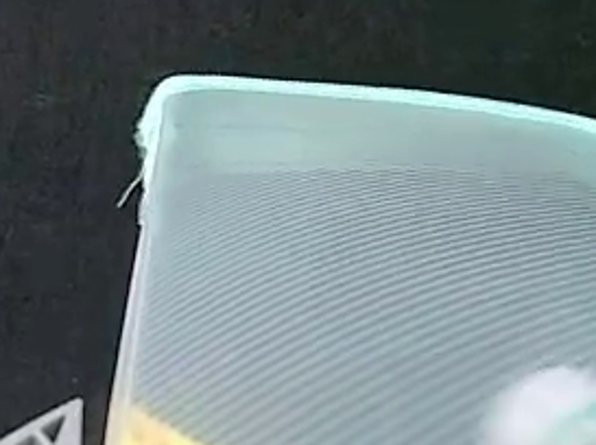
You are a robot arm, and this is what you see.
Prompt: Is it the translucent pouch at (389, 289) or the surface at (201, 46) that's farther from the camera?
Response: The surface at (201, 46)

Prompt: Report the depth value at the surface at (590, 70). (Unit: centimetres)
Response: ~25.9 centimetres

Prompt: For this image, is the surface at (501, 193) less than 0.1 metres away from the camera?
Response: No

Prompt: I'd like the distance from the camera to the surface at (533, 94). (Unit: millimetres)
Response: ~255 millimetres

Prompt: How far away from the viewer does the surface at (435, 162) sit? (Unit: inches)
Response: ~9.3 inches

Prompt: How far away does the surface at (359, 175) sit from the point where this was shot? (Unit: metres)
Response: ~0.235 metres

